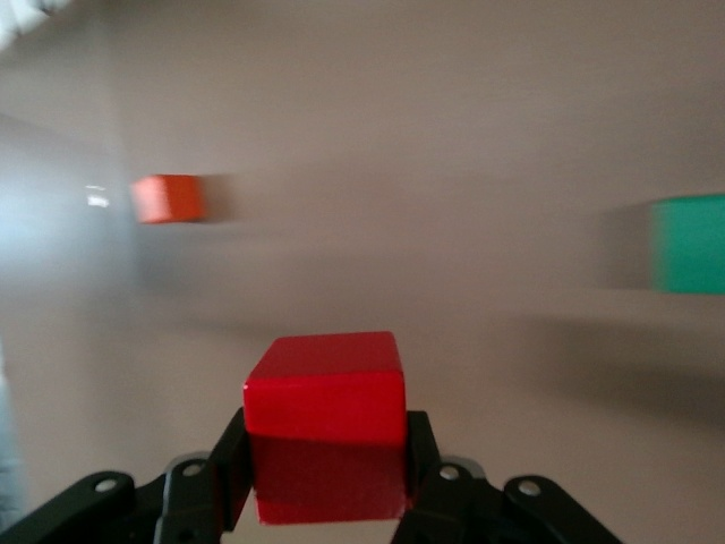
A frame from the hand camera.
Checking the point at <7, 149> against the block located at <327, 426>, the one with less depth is the block located at <327, 426>.
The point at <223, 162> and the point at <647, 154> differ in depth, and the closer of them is the point at <647, 154>.
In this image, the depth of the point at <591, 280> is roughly 28.9 cm.
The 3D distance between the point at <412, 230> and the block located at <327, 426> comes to 24.8 cm.
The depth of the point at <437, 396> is 37.2 cm.
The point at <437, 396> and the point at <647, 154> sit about 23.4 cm from each other.
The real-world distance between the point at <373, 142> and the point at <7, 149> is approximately 84.8 cm.
